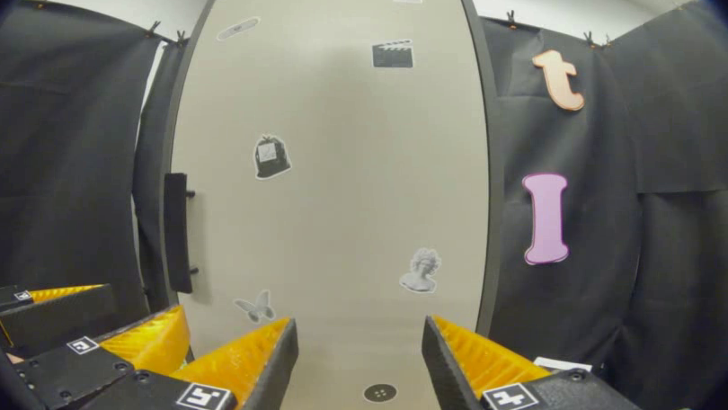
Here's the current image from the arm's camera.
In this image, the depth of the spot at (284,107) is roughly 25.4 centimeters.
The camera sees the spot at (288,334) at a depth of 14.0 centimeters.
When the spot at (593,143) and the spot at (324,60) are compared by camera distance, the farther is the spot at (593,143).
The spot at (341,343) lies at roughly 24.5 centimeters from the camera.
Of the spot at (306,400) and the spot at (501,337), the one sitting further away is the spot at (501,337).
